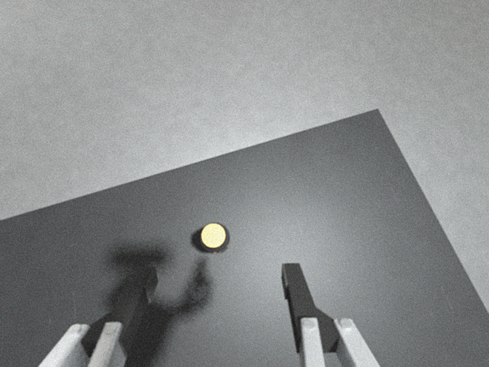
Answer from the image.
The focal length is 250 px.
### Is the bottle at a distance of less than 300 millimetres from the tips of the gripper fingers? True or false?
true

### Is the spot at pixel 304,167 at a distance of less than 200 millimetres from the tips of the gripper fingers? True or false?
false

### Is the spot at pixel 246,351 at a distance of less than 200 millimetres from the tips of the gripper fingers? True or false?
false

